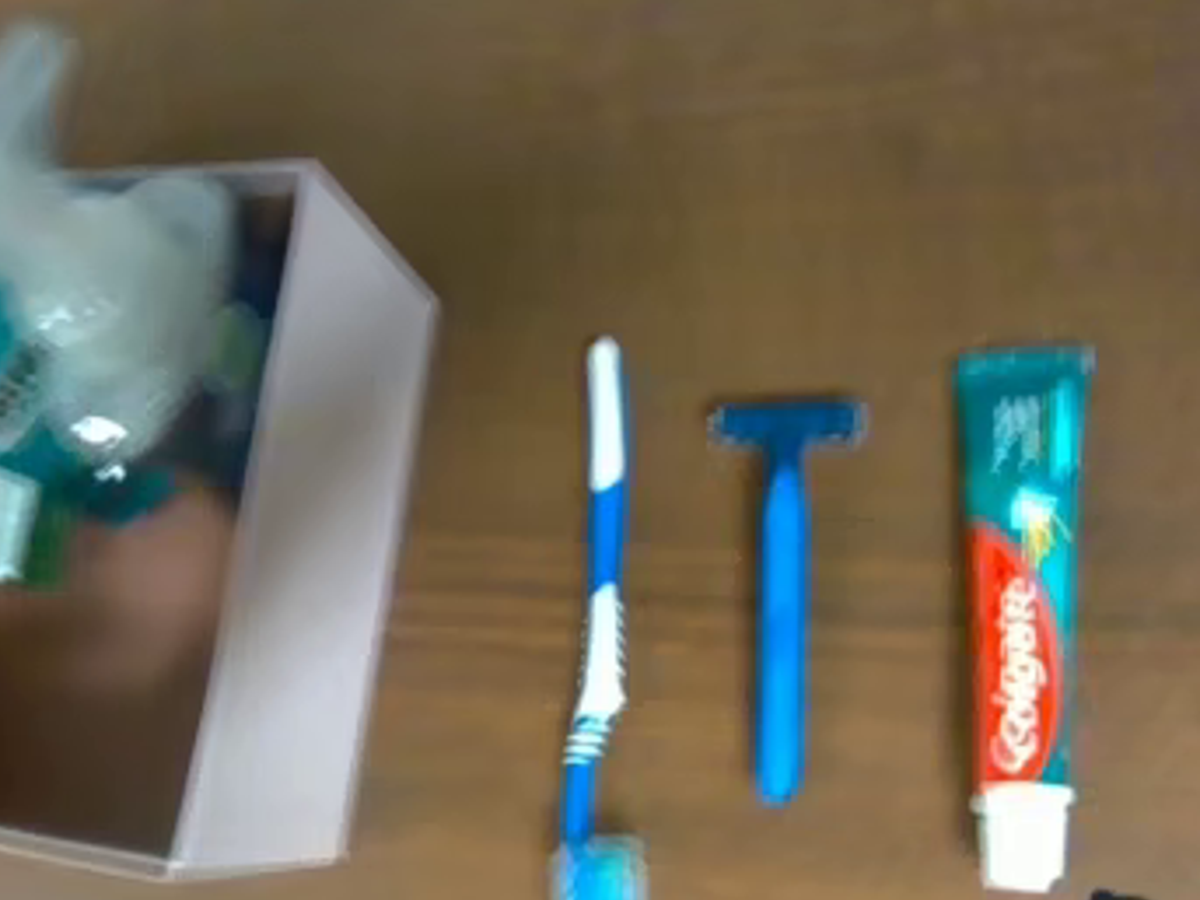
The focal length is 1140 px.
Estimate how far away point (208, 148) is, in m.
0.444
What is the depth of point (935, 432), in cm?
33.0
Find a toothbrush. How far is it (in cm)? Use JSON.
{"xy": [603, 859], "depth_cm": 32.7}
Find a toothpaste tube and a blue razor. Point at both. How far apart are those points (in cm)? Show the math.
Toothpaste tube: pixel (1023, 386), depth ≈ 31.6 cm
Blue razor: pixel (781, 421), depth ≈ 33.9 cm
Difference across the image ≈ 6.2 cm
Depth difference = 33.9 − 31.6 = 2.3 cm
Distance = √(difference across the image² + depth difference²) = √(6.2² + 2.3²) = 6.6 cm
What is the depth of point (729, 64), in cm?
37.7
